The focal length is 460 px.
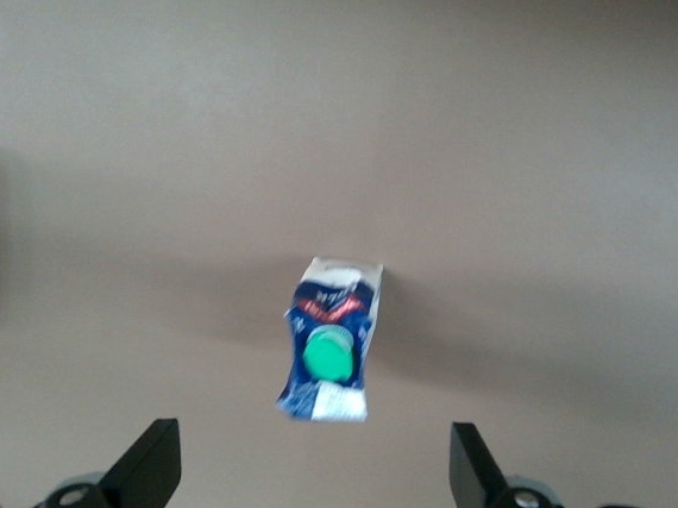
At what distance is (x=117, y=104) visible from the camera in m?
0.491

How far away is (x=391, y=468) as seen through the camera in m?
0.528

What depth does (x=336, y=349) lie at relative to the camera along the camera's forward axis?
0.966 ft

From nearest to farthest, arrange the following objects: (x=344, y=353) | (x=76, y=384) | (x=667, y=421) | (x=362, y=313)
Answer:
(x=344, y=353), (x=362, y=313), (x=667, y=421), (x=76, y=384)

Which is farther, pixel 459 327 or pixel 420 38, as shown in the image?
pixel 459 327

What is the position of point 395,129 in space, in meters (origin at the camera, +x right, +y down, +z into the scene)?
(0.056, -0.124, 0.459)

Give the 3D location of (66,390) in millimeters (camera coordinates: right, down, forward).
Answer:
(-335, 168, 565)

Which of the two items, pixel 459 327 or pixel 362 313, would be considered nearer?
pixel 362 313

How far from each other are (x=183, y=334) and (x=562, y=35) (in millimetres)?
498

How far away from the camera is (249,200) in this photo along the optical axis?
49.1cm

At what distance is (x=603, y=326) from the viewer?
467 mm

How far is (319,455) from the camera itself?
0.537 meters

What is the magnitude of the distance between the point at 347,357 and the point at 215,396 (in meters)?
0.304

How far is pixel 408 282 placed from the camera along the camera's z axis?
485mm

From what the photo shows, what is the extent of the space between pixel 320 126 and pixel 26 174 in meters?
0.335

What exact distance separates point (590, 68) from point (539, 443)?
0.392m

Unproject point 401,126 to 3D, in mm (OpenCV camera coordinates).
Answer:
(62, -126, 458)

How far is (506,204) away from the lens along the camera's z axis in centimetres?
45.8

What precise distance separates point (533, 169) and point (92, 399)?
1.868 ft

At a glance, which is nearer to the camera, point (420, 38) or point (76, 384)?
point (420, 38)

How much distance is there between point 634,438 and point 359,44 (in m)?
0.506

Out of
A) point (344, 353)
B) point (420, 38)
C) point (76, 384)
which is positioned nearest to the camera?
point (344, 353)

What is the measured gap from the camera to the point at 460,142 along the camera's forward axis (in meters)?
0.453
